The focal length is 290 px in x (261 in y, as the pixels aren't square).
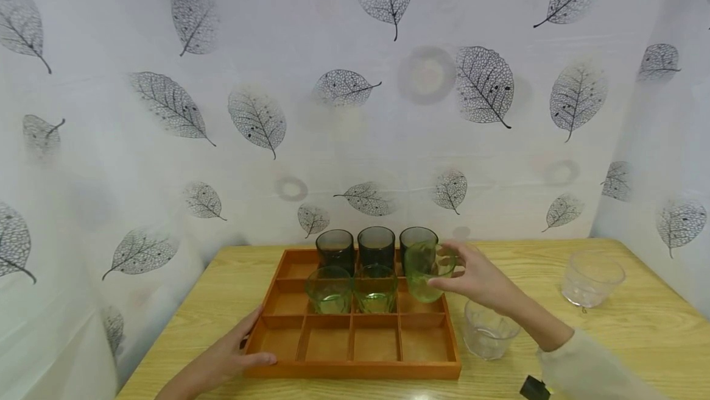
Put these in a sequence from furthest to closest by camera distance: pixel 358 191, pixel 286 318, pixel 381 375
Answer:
pixel 358 191, pixel 286 318, pixel 381 375

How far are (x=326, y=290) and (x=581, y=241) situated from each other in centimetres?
60.5

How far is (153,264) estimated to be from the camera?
59.7 cm

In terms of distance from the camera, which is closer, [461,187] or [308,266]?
[461,187]

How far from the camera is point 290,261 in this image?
2.236 feet

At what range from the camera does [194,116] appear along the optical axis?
0.576 metres

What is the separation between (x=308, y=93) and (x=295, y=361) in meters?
0.492

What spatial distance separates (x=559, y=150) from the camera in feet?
1.815

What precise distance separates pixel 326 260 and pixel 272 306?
14.9cm

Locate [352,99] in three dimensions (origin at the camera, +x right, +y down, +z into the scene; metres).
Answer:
(-0.005, -0.203, 0.522)

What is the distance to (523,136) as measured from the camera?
53.8cm

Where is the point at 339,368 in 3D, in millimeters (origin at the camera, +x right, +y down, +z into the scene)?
(-22, 279, 438)

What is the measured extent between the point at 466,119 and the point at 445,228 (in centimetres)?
29.3

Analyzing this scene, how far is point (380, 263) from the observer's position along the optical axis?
0.629 meters

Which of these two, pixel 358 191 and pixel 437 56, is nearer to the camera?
pixel 437 56

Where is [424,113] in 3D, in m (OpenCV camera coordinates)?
(0.129, -0.178, 0.528)

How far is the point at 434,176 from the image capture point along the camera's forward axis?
0.609 m

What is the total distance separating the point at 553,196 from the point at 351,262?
18.53 inches

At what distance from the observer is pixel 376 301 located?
54.5 centimetres

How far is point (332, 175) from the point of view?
0.629m

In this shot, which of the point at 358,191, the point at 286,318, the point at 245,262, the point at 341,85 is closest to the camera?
the point at 341,85

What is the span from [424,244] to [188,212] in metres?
0.542
